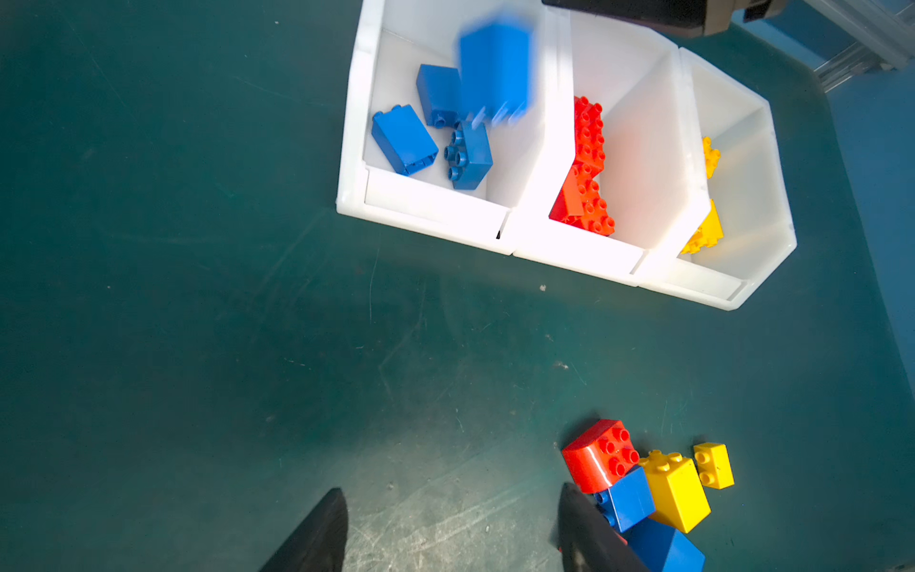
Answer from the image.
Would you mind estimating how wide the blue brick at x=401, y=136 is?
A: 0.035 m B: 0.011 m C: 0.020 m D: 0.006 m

A

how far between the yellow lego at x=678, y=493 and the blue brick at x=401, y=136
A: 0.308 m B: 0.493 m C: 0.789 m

A

